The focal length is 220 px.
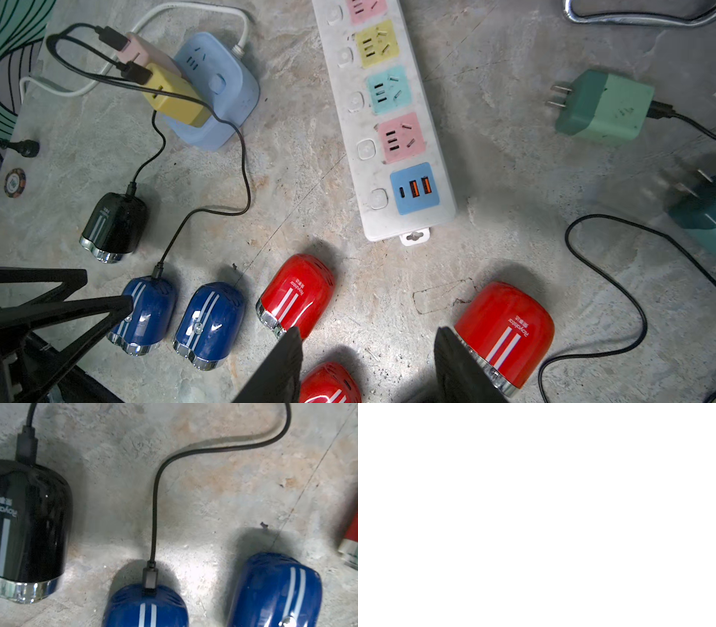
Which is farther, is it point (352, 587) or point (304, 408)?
point (352, 587)

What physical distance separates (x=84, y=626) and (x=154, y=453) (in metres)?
0.122

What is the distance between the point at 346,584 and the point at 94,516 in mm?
196

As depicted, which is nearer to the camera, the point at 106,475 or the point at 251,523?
the point at 106,475

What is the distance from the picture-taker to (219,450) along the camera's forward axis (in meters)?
0.139

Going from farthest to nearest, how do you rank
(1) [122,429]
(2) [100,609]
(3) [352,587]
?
(3) [352,587] > (2) [100,609] > (1) [122,429]

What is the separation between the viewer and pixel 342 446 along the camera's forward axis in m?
0.159

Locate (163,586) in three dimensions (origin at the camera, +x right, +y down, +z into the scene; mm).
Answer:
(-11, 45, 153)

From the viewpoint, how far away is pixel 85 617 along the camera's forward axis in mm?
155

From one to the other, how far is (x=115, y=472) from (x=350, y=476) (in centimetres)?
16.4

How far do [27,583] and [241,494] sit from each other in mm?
136

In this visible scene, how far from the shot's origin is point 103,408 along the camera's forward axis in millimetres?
131

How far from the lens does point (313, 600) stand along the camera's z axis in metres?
0.143

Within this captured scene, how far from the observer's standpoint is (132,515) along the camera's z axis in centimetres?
14.6

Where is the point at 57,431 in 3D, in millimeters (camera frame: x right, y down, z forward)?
(-72, -46, 130)

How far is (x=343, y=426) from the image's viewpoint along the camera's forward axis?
0.156 metres

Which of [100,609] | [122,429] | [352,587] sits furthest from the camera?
[352,587]

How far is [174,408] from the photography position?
0.138 metres

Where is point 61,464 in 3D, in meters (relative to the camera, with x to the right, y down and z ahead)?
(-0.072, -0.029, 0.134)

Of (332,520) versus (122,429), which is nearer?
(122,429)

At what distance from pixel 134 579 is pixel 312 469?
142 mm

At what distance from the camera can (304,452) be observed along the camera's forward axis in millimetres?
156
